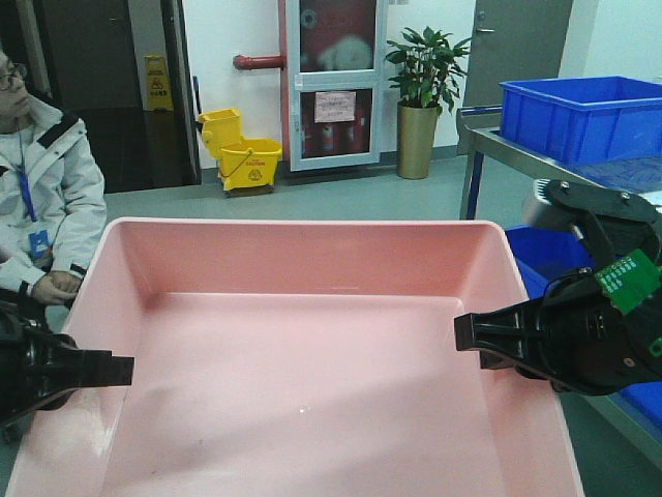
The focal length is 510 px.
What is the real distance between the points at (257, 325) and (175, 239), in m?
0.108
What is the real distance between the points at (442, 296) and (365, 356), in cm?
9.8
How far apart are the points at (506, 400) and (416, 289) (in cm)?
13.1
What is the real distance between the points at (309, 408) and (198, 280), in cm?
15.5
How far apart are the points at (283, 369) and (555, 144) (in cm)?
126.6
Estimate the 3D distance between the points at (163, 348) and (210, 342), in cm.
4.1
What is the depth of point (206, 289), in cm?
47.9
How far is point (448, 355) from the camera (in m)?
0.452
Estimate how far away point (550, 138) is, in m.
1.451
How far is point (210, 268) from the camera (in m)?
0.454
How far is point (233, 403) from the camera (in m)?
0.419
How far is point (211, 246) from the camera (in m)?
0.432
